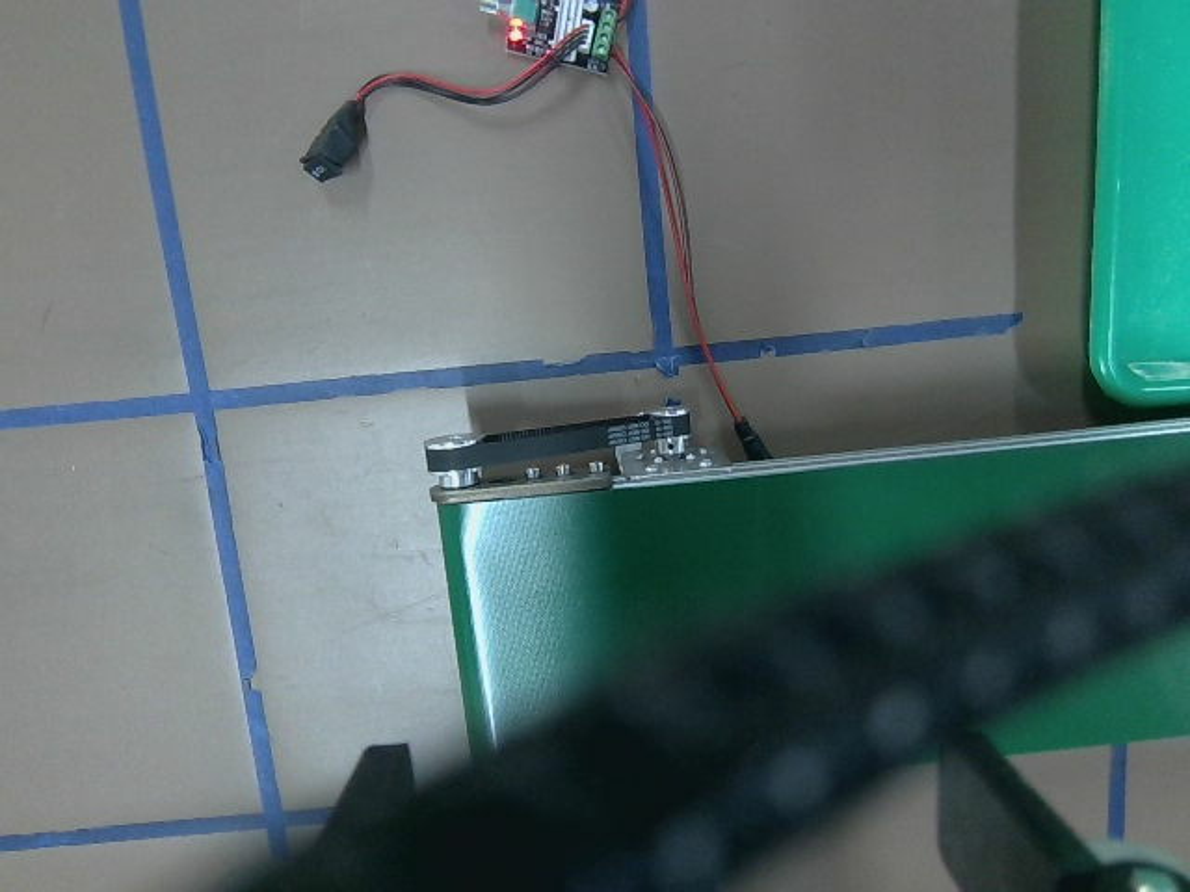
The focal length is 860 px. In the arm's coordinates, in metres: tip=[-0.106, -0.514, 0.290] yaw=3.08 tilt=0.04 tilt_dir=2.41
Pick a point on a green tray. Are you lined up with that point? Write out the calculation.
Green tray: pixel (1142, 190)
Going straight down, the gripper lands at: (615, 509)
Offset right in the image: about 0.269 m
Offset up in the image: about 0.144 m
Image right, in the arm's axes = (cos(yaw), sin(yaw)) = (cos(3.08), sin(3.08)) = (-0.998, 0.062)
Image up, in the arm's axes = (-sin(yaw), cos(yaw)) = (-0.062, -0.998)
Move = offset right * image right + offset up * image up = 0.269 * (-0.998, 0.062) + 0.144 * (-0.062, -0.998) = (-0.277, -0.127) m
Target = tip + move = (-0.106, -0.514) + (-0.277, -0.127) = (-0.383, -0.641) m
Length of the move = sqrt((-0.277)^2 + (-0.127)^2) = 0.305 m
Lined up (within 0.02 m)? 0.305 >= 0.02, so no
